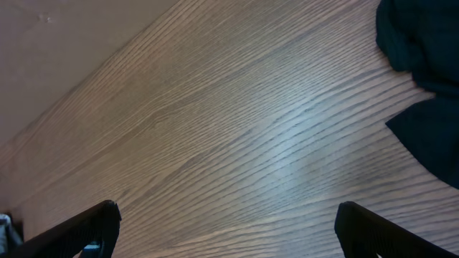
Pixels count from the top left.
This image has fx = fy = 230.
To point right at the cloth near 417,22, the image-frame shift for the gripper is up.
To be level with the cloth near 417,22, the gripper must still advance 0.20 m.
Laterally, the cloth near 417,22 lies away from the gripper tips by 0.20 m right.
